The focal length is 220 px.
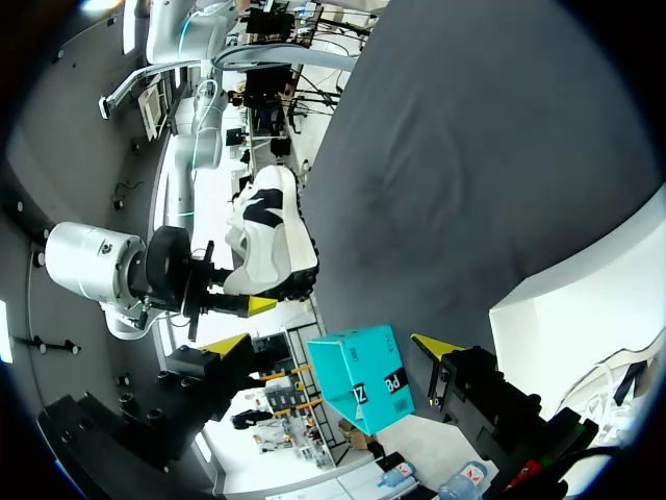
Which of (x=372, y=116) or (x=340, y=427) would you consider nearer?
(x=372, y=116)

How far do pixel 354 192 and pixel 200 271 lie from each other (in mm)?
501

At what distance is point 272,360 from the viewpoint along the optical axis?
2298 millimetres

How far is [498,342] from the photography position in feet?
0.52

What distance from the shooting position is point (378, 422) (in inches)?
17.54

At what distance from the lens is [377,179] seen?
51.6 cm

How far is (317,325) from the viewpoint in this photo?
334.5 cm

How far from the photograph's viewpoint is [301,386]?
249.2 cm

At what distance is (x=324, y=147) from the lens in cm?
75.6

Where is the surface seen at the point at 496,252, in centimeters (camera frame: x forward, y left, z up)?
(27.0, -25.6, 0.4)

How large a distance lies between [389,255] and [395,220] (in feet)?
0.30

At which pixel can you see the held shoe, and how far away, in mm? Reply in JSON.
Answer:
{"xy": [269, 234], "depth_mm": 271}

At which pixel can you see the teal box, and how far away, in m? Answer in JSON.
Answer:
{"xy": [359, 379], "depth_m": 0.480}

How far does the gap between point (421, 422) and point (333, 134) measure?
234.7 centimetres

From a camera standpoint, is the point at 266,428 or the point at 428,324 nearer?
the point at 428,324

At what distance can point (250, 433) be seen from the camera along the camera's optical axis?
238.9 centimetres

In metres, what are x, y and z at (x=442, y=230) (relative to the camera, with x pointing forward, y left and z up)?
(0.367, -0.206, 0.045)

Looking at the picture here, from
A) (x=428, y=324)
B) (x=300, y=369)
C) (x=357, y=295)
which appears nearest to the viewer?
(x=428, y=324)

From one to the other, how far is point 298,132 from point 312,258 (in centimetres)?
350.8
